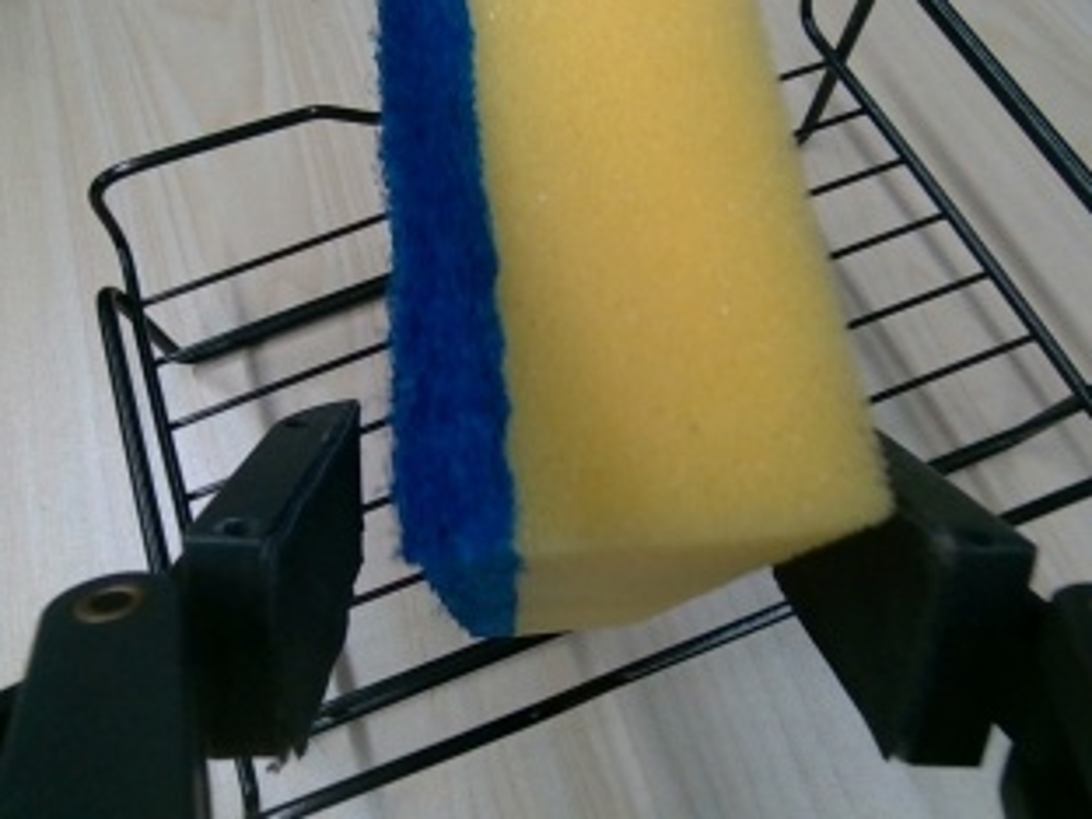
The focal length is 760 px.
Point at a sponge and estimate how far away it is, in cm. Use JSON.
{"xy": [628, 295], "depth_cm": 5.8}
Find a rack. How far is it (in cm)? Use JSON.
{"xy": [239, 348], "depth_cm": 21.9}
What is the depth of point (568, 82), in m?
0.065
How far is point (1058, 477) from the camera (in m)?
0.190
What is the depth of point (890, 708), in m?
0.073
